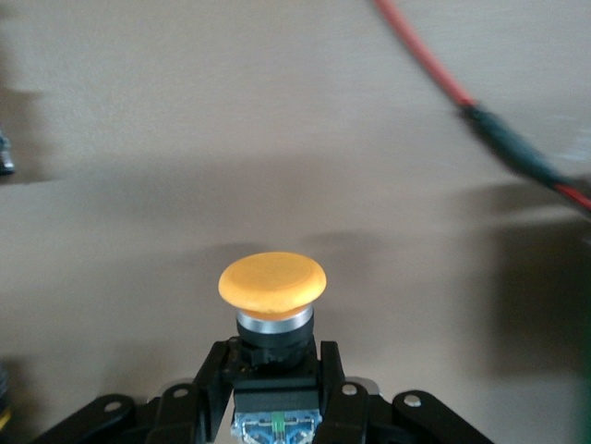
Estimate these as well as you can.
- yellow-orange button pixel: (272, 282)
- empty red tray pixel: no empty red tray in view
